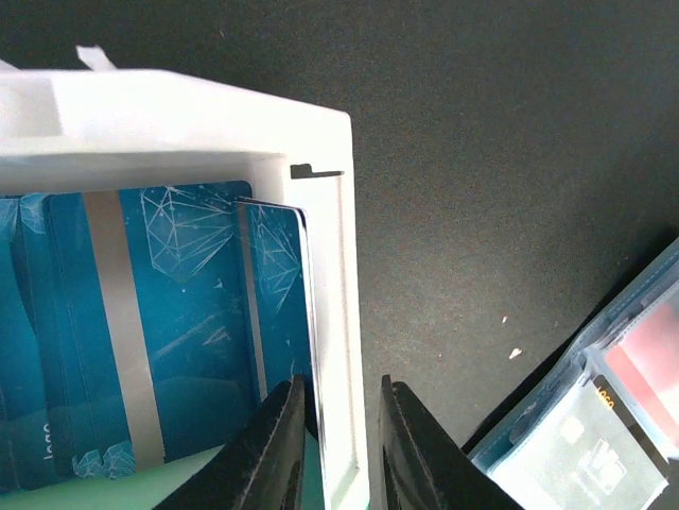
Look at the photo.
1. Tell me the distance between the camera and the spot at (x=622, y=237). I need it in cm. Return JSON.
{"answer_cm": 18.1}
2. Depth of the spot at (x=512, y=310) from the viewer (cm)? Return JSON.
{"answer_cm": 17.4}
3. Estimate the distance that separates the spot at (x=512, y=310) and the spot at (x=175, y=38). I need it in cm. Return JSON.
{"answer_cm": 15.7}
4. Checking: how far is the spot at (x=117, y=274) from the spot at (x=406, y=266) (cm)? Return JSON.
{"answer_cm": 9.7}
